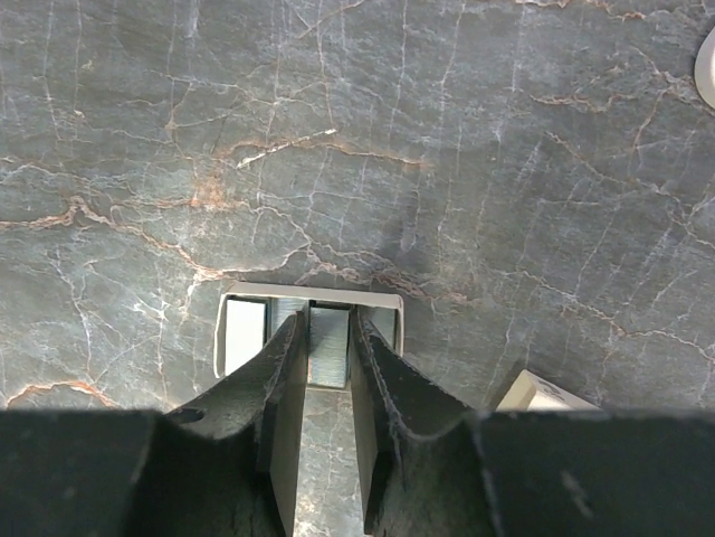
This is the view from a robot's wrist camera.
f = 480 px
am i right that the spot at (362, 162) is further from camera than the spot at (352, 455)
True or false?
false

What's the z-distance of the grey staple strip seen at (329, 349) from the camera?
157 millimeters

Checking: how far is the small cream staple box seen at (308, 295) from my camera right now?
153 millimeters

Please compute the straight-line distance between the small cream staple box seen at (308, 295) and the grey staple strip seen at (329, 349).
19 millimeters

